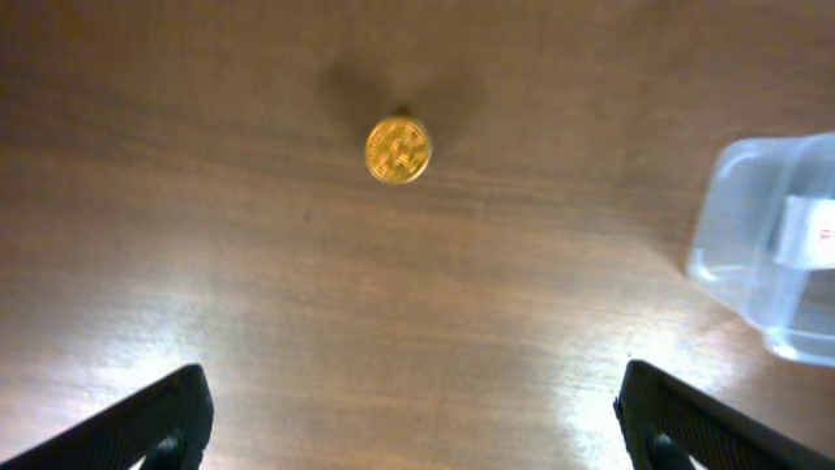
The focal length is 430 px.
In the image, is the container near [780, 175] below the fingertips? no
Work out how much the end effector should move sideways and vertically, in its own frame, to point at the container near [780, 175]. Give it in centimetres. 26.7 centimetres to the right, 2.4 centimetres down
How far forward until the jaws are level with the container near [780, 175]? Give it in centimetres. 22.8 centimetres
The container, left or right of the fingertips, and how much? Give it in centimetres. 26.7 centimetres to the right
